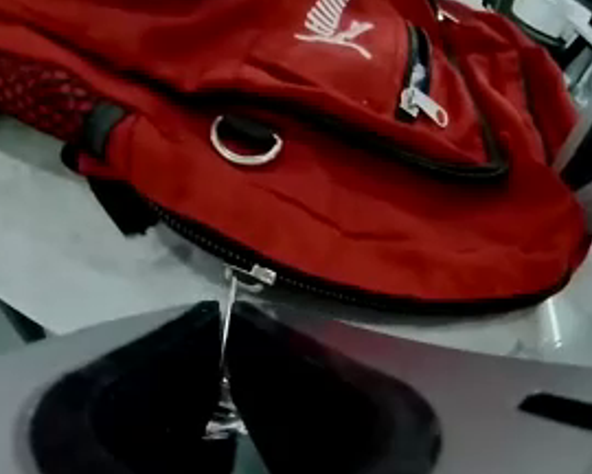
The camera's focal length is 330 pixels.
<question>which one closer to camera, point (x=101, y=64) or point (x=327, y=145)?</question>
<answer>point (x=101, y=64)</answer>
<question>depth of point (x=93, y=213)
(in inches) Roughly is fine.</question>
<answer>5</answer>
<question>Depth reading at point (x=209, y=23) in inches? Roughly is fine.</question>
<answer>5</answer>
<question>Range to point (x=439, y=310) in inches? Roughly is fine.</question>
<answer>6</answer>
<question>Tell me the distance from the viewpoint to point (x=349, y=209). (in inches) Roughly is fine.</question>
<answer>6</answer>
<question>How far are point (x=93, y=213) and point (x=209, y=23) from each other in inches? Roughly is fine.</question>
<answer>4</answer>
